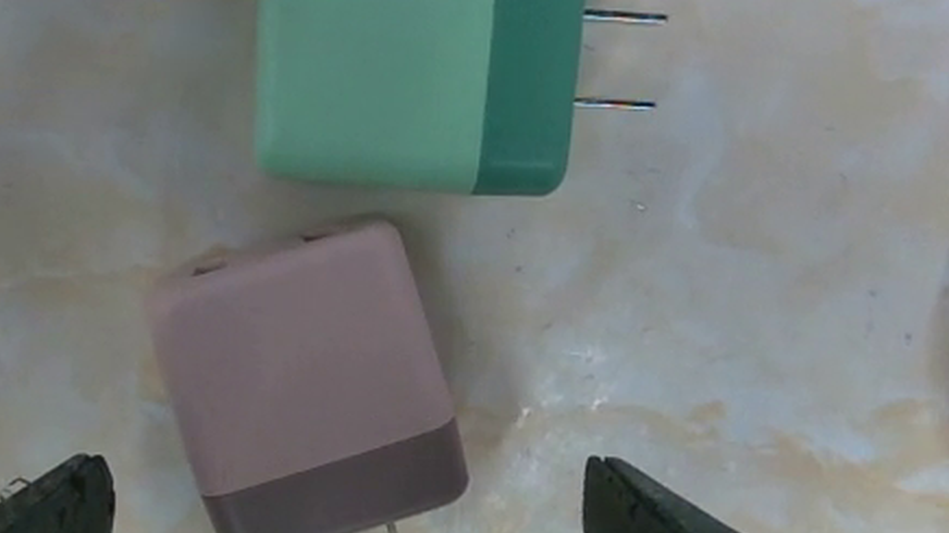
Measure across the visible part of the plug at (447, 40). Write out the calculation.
Physical span ≈ 4.5 cm
Opposite edges: (257, 31), (581, 47)
Span in pixels = √((581 - 257)² + (47 - 31)²) = 324 px
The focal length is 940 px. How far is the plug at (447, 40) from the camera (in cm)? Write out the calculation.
Depth = focal length · physical span / span in pixels = 940 · 4.5 / 324 = 13.1 cm
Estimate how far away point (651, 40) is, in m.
0.158
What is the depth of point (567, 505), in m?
0.178
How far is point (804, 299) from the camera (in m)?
0.172
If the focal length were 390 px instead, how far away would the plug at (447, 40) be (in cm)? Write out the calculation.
Depth = focal length · physical span / span in pixels = 390 · 4.5 / 324 = 5.4 cm
